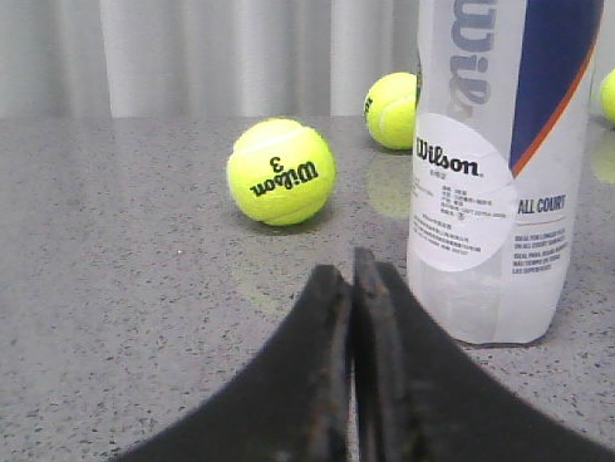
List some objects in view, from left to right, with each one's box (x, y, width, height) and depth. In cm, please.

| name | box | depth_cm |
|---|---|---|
| yellow tennis ball | [227, 118, 109, 108] | 36.4 |
| yellow tennis ball | [364, 72, 53, 77] | 52.0 |

